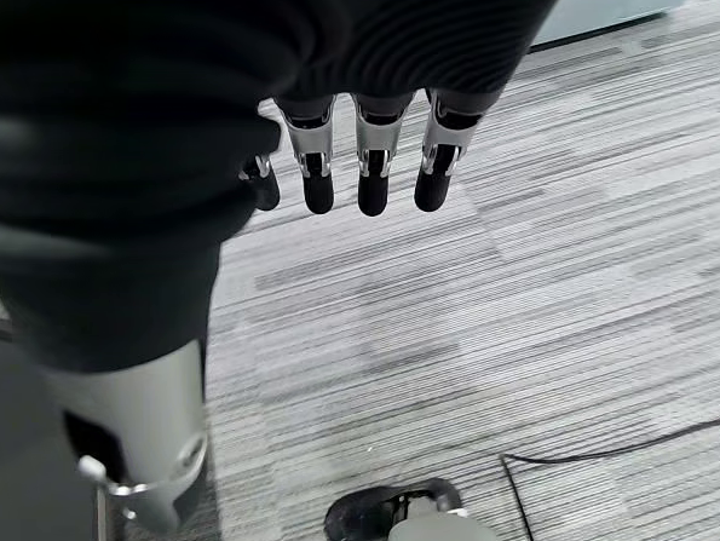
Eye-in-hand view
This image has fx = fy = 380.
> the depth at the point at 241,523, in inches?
20.2 inches
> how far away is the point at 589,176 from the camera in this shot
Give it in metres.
0.733 metres
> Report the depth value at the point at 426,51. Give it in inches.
3.2 inches
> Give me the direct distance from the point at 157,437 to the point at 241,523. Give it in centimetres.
56.8 centimetres
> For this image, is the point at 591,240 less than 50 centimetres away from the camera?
No
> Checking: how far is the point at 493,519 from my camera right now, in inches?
19.6 inches
